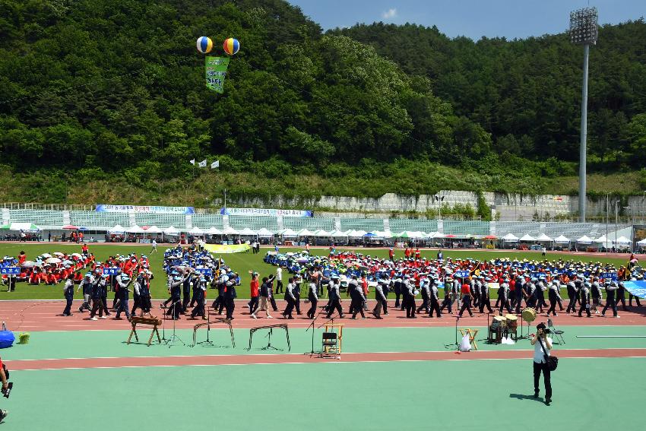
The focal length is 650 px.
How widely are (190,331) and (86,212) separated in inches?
2218

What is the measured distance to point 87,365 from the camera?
48.1ft

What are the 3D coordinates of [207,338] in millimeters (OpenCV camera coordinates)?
(-3236, 3438, 18031)

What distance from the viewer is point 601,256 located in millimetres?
63188

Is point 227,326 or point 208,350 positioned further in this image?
point 227,326

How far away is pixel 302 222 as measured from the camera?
7744 cm

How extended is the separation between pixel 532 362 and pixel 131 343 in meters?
10.3

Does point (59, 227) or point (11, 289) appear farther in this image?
point (59, 227)

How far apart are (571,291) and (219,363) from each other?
15.5m

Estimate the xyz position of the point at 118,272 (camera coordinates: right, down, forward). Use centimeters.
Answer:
(-801, 223, 2527)

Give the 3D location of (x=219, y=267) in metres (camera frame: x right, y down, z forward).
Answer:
(-5.17, 2.57, 32.16)

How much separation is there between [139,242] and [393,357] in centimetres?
5566

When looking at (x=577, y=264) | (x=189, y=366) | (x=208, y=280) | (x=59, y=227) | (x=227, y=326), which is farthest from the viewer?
(x=59, y=227)

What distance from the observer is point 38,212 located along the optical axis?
69.9m

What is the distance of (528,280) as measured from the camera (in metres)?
24.8

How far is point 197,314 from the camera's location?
21766 millimetres

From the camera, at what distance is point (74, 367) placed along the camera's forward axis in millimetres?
14461

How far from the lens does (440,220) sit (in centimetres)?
7962

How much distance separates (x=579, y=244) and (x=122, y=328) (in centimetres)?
6694

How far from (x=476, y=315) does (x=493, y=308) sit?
2.30 m

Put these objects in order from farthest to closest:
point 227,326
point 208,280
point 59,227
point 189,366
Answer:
1. point 59,227
2. point 208,280
3. point 227,326
4. point 189,366

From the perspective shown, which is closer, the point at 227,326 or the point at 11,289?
the point at 227,326

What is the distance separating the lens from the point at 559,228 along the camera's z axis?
3115 inches
